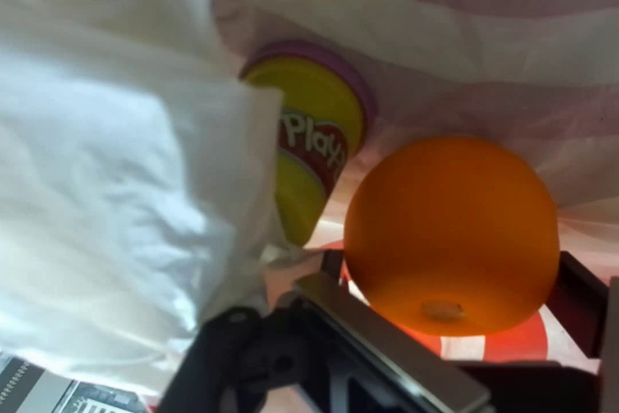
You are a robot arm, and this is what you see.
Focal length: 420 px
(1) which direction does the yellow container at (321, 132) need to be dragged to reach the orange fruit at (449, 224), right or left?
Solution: right
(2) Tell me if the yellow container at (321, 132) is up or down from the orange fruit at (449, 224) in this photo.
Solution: up
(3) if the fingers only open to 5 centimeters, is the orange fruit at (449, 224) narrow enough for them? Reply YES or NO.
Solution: NO
